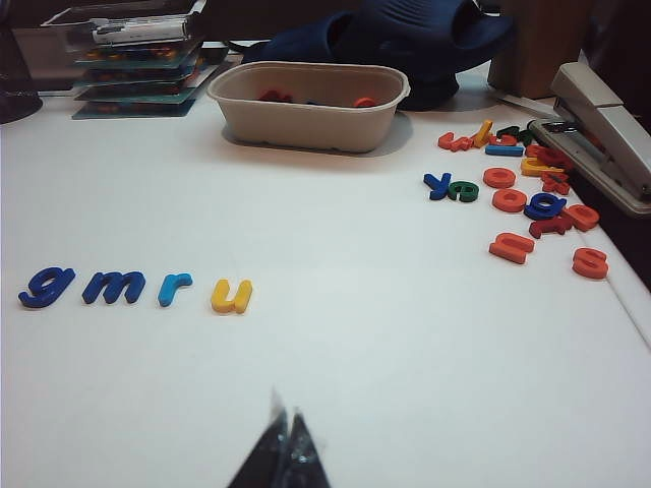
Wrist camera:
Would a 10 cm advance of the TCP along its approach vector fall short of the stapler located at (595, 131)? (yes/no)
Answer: Yes
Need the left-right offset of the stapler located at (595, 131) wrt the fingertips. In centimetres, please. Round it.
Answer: I'd say 21 cm right.
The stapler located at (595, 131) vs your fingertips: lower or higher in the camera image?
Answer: The stapler located at (595, 131) is higher in the camera image.
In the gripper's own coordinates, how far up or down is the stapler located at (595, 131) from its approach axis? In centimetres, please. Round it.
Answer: Move 4 cm down.
